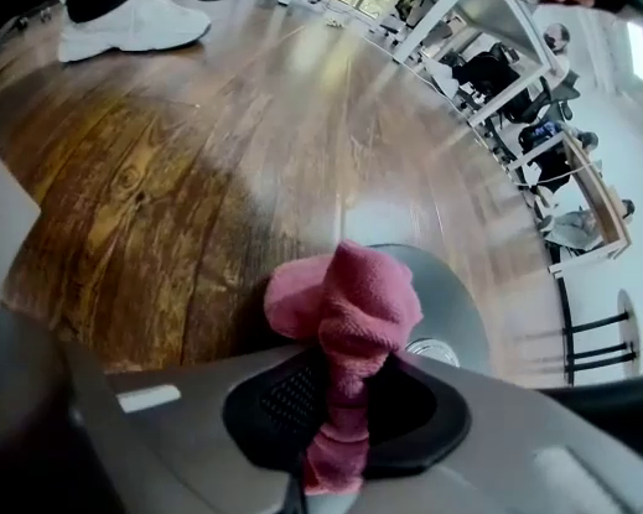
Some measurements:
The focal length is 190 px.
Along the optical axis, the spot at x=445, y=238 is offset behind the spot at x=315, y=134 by 0.04 m.
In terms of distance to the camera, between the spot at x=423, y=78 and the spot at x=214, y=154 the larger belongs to the spot at x=423, y=78.
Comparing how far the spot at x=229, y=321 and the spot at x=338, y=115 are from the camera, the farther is the spot at x=338, y=115.
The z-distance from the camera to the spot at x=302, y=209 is 0.16 m.
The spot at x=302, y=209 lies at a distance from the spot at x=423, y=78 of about 1.36 m.
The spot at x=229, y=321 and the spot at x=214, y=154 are 0.14 m apart.
